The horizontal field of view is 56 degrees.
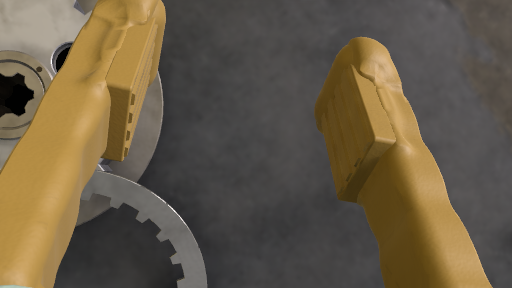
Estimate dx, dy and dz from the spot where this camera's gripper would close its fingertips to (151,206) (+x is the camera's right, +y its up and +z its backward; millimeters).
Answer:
(-39, -48, -56)

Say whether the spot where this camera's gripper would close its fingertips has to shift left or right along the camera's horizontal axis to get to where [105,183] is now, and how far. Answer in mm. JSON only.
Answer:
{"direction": "left", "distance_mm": 55}

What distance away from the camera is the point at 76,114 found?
0.285ft

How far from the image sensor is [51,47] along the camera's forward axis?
18.6 cm

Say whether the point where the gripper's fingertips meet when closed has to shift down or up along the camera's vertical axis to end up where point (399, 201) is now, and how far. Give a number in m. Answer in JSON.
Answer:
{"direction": "down", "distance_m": 0.035}

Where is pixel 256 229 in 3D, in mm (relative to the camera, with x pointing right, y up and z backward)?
(0, -39, -220)

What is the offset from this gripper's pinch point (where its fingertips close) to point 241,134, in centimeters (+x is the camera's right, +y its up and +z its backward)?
(-0.4, -1.9, -8.8)

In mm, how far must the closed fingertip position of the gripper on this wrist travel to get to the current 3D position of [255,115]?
90

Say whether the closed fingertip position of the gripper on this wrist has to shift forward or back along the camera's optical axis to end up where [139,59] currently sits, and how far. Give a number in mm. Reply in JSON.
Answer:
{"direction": "back", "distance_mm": 32}

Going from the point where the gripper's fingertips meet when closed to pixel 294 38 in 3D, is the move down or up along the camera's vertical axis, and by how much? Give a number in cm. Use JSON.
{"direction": "up", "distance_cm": 2.7}

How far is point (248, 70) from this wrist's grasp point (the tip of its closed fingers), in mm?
90

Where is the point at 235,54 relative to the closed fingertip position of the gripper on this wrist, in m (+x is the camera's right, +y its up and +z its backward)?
(-0.007, 0.018, -0.089)

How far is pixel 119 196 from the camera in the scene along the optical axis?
0.611 ft

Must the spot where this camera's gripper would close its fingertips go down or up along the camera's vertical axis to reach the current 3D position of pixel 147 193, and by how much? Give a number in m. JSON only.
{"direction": "down", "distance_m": 0.043}

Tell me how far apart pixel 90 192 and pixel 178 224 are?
1.43 inches

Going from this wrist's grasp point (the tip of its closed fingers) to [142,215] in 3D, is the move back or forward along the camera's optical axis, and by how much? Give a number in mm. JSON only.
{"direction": "forward", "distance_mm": 56}

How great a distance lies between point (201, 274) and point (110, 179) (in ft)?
0.181

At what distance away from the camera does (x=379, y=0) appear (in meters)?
0.235

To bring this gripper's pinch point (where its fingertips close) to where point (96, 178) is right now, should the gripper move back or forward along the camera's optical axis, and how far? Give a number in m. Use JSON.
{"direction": "forward", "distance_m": 0.049}
